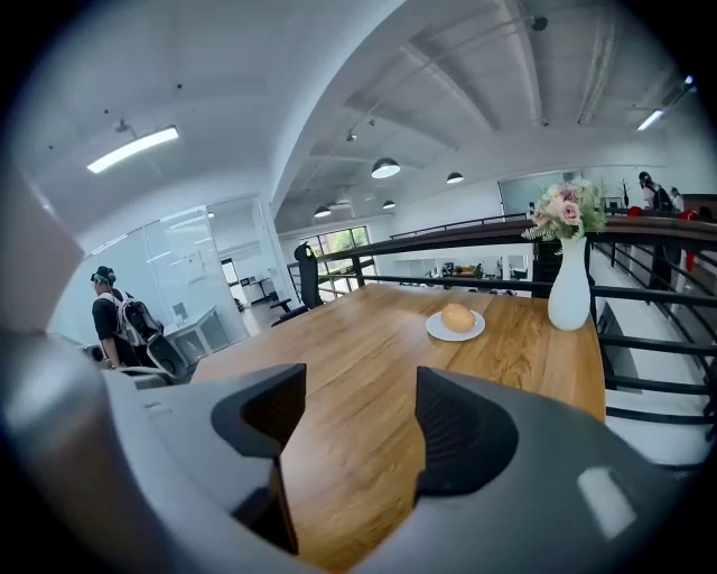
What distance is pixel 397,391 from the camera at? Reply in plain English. In this image, the depth of pixel 397,391 is roughly 0.290 m.
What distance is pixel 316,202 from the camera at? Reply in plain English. In this image, the depth of pixel 316,202 is roughly 5.579 m.
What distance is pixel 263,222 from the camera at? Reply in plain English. In this image, the depth of pixel 263,222 is roughly 2.709 m.
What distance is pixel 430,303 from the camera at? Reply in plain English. In this image, the depth of pixel 430,303 is roughly 0.603 m.
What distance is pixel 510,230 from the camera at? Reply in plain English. In this image, the depth of pixel 510,230 is roughly 0.427 m.
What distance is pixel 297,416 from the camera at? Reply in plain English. In this image, the depth of pixel 297,416 is roughly 0.072 m.
